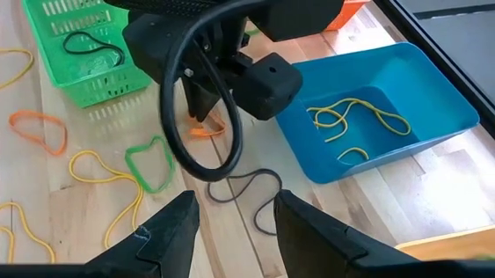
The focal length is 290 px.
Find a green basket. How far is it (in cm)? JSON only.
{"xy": [94, 82], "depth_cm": 29.6}
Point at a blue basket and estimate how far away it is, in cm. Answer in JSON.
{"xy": [389, 76], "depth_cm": 37.2}
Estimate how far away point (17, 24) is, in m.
0.382
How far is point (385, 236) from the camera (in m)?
0.295
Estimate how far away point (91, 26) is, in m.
0.387
